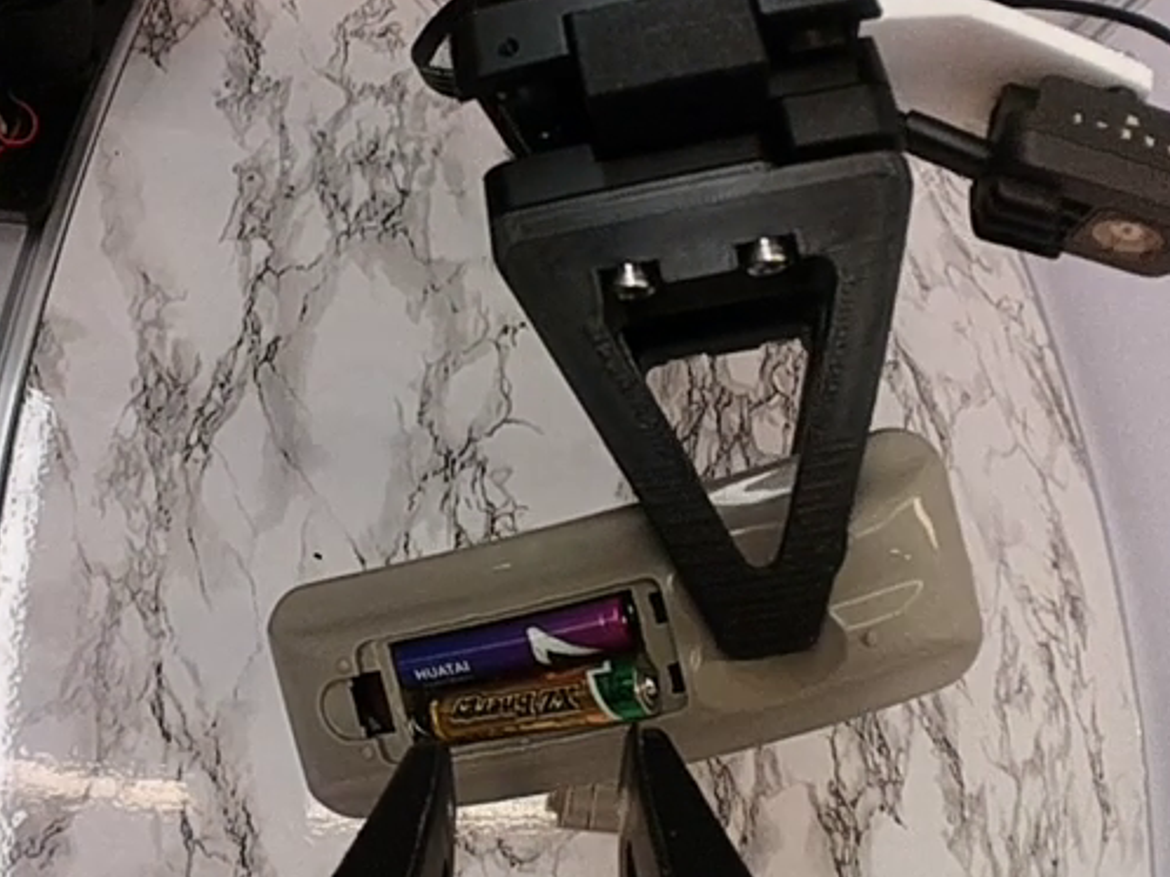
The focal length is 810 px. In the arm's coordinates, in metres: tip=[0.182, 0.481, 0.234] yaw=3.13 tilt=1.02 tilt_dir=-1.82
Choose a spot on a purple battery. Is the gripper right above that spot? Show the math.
Purple battery: at (562, 638)
Where the gripper would land: (316, 769)
Error right in the picture ≈ 0.017 m
Error up in the picture ≈ 0.023 m
Picture right, in the arm's axes = (cos(yaw), sin(yaw)) = (cos(3.13), sin(3.13)) = (-1.000, 0.012)
Picture up, in the arm's axes = (-sin(yaw), cos(yaw)) = (-0.012, -1.000)
Move = error right × picture right + error up × picture up = 0.017 × (-1.000, 0.012) + 0.023 × (-0.012, -1.000) = (-0.017, -0.023) m
Target = tip + move = (0.182, 0.481) + (-0.017, -0.023) = (0.165, 0.458) m
Length of the move = √((-0.017)² + (-0.023)²) = 0.029 m
Lined up (within 0.02 m)? 0.029 ≥ 0.02, so no
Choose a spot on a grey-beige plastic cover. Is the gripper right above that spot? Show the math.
Grey-beige plastic cover: at (900, 638)
Where the gripper would land: (316, 769)
Error right in the picture ≈ 0.065 m
Error up in the picture ≈ 0.017 m
Picture right, in the arm's axes = (cos(yaw), sin(yaw)) = (cos(3.13), sin(3.13)) = (-1.000, 0.012)
Picture up, in the arm's axes = (-sin(yaw), cos(yaw)) = (-0.012, -1.000)
Move = error right × picture right + error up × picture up = 0.065 × (-1.000, 0.012) + 0.017 × (-0.012, -1.000) = (-0.065, -0.016) m
Target = tip + move = (0.182, 0.481) + (-0.065, -0.016) = (0.117, 0.465) m
Length of the move = √((-0.065)² + (-0.016)²) = 0.067 m
Lined up (within 0.02 m)? 0.067 ≥ 0.02, so no
